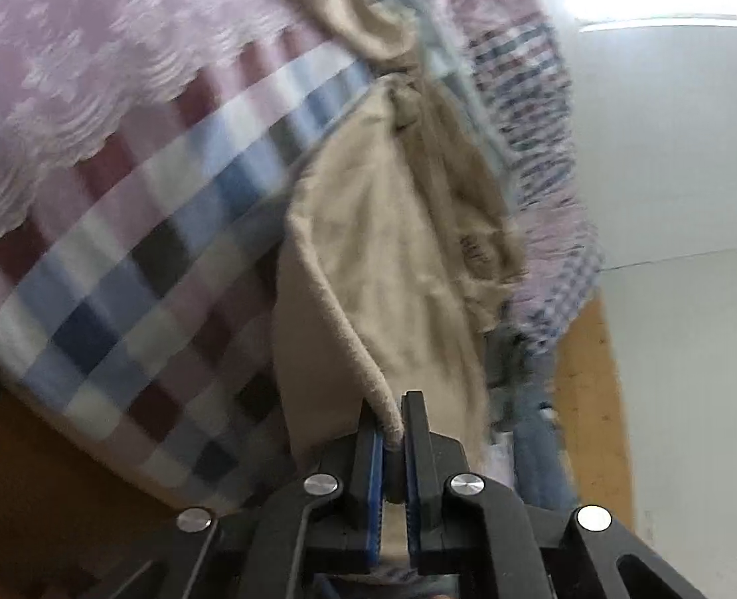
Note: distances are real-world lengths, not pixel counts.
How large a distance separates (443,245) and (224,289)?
11.90 inches

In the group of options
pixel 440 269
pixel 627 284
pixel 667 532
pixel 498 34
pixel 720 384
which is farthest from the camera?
pixel 627 284

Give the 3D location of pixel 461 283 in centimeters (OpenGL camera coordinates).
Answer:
(11.6, 2.0, -50.5)

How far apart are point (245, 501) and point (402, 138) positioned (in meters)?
0.332

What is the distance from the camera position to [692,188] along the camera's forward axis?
1.368m

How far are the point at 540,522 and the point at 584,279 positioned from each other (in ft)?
4.104

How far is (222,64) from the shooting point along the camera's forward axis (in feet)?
0.538

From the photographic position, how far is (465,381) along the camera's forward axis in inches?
18.73

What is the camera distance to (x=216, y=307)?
18.5 centimetres

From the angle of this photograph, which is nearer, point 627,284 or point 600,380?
point 600,380

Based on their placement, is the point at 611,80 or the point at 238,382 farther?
the point at 611,80

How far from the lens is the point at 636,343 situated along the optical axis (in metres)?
1.455

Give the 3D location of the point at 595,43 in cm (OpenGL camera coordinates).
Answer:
(80.7, 93.2, -109.7)

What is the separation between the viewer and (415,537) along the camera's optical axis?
69 mm

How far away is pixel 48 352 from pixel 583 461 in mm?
1478

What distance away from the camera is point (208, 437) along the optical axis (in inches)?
7.59

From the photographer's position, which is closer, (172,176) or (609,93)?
(172,176)

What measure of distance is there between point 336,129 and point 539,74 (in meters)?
0.922

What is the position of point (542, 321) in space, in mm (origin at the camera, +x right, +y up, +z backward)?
(499, -64, -1104)

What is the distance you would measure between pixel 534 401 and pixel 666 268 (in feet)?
3.811

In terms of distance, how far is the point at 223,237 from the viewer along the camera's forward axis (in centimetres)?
18.1

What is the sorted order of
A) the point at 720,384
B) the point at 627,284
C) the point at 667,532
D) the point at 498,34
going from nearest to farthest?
the point at 498,34 < the point at 667,532 < the point at 720,384 < the point at 627,284

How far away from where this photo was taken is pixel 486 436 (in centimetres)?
62.6
